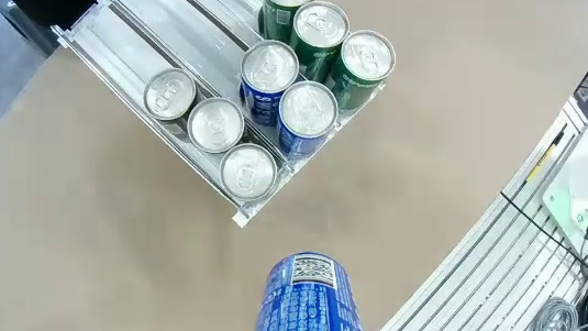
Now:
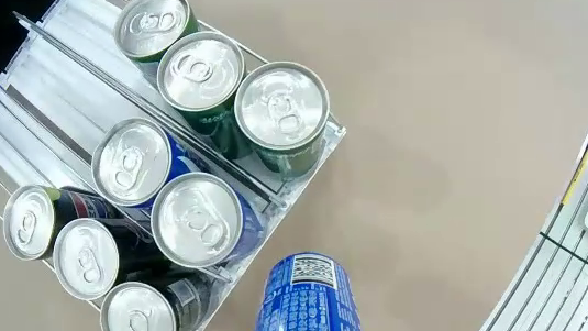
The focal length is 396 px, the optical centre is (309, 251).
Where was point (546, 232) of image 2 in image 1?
[511, 198]
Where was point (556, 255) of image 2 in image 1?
[517, 219]
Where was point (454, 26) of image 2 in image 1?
[465, 33]
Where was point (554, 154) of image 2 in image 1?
[523, 134]
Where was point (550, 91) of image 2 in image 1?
[527, 90]
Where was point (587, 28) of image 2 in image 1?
[565, 51]
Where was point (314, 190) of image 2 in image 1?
[354, 124]
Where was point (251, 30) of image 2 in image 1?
hidden
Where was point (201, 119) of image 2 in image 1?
[313, 53]
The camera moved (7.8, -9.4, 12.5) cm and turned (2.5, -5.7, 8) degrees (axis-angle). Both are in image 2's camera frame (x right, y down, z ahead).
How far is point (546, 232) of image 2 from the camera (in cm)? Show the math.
Same point in image 1: (511, 198)
Lens distortion: too large to triangulate
Depth ≈ 49.8 cm
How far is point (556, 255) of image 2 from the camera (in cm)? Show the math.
Same point in image 1: (517, 219)
Lens distortion: too large to triangulate
Depth ≈ 50.1 cm
